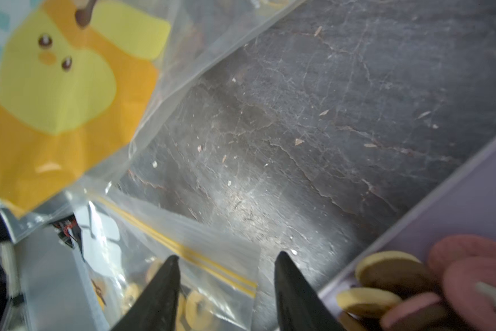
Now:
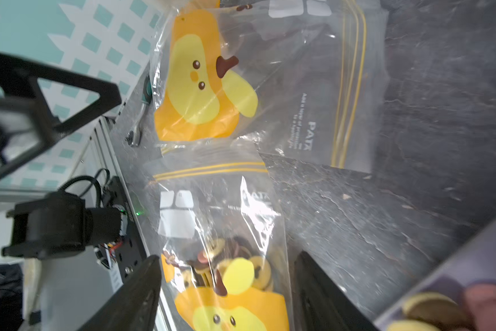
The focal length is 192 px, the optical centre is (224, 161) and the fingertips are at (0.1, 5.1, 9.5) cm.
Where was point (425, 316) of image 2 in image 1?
[381, 280]
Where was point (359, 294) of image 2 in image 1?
[311, 257]
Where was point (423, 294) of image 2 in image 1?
[380, 254]
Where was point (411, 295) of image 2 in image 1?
[367, 256]
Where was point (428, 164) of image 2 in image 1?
[400, 83]
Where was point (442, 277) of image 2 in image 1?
[405, 229]
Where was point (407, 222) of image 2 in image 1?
[369, 166]
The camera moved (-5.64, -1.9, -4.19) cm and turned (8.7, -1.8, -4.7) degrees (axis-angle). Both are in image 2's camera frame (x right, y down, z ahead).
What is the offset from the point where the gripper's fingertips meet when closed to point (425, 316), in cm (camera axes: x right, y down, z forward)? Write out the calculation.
Same point in image 1: (381, 280)
Lens distortion: small, but non-square pixels can throw off triangulation
Estimated depth ≈ 12.6 cm
Right of the camera ≈ 13.2 cm
Down from the camera ≈ 9.6 cm
Offset = (right, down, depth) − fingertips = (13.2, 9.6, 12.6) − (0.1, 5.1, 9.5) = (13.1, 4.5, 3.1) cm
Would the fingertips close on that exact spot? no
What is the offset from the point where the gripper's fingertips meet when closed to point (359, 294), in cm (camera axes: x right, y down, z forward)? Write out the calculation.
Same point in image 1: (311, 257)
Lens distortion: small
With the camera's turn undone = (311, 257) rotated by (-8.7, 1.8, 4.7) degrees = (317, 307)
Parallax in x = 317 − 359 = -42 px
Pixels from centre = 317 − 224 = 93 px
Depth = (focal length × move right − pixels from centre × move ahead) ÷ parallax = (192 × (-5.64) − 93 × (-4.19)) ÷ (-42) = (-1082.88 − (-389.67)) ÷ (-42) = -693.21 ÷ (-42) = 16.5 cm
Right of the camera ≈ 11.7 cm
Down from the camera ≈ 10.8 cm
Offset = (right, down, depth) − fingertips = (11.7, 10.8, 16.5) − (0.1, 5.1, 9.5) = (11.6, 5.7, 7.0) cm
Would the fingertips close on that exact spot? no
